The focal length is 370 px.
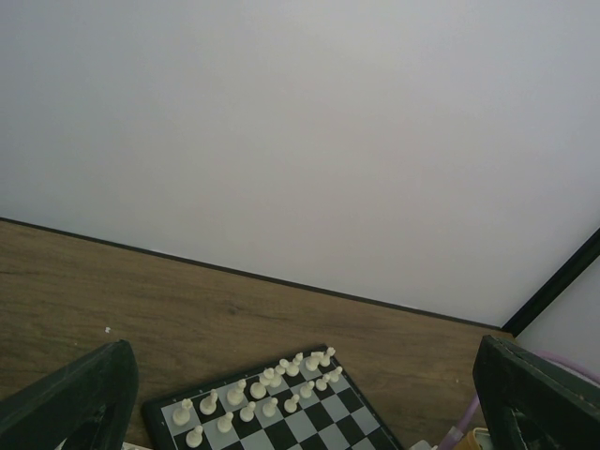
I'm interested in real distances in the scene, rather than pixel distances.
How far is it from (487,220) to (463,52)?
0.34 meters

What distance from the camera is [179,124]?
52.2 centimetres

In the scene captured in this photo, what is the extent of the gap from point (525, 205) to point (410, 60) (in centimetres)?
41.2

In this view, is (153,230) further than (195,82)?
Yes

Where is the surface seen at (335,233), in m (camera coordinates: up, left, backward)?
(-0.011, -0.058, -0.684)

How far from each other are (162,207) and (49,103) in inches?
7.96

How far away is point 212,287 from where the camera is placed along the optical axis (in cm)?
59.7

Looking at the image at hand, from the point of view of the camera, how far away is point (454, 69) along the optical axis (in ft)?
1.84

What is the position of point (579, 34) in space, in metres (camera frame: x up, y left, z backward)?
(0.304, -0.433, -0.571)

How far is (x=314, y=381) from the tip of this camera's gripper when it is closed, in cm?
44.6

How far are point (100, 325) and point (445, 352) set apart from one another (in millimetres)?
614

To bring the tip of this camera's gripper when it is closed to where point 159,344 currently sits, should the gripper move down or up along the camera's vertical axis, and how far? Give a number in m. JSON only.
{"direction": "down", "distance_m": 0.114}

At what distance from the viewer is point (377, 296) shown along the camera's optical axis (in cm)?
79.8

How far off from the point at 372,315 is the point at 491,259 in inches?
12.25

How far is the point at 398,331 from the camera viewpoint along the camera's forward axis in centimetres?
71.8

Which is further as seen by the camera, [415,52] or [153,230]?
[153,230]

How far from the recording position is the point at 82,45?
1.476ft

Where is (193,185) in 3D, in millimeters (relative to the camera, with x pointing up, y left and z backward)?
(68, 173, -576)

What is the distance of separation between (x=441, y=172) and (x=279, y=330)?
0.39 m

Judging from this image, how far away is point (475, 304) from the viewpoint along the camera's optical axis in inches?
34.84

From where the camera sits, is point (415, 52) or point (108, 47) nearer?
point (108, 47)

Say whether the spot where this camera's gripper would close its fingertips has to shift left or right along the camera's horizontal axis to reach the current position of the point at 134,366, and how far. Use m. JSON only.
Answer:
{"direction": "left", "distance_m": 0.046}

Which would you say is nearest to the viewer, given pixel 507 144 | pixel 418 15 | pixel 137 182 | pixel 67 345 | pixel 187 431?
pixel 187 431

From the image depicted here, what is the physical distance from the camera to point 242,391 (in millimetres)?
433

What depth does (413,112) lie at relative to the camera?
58.5 cm

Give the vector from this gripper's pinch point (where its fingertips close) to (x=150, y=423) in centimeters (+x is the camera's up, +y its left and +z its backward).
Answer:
(-16.4, 15.7, -27.6)

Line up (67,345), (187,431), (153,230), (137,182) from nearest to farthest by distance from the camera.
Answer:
(187,431)
(67,345)
(137,182)
(153,230)
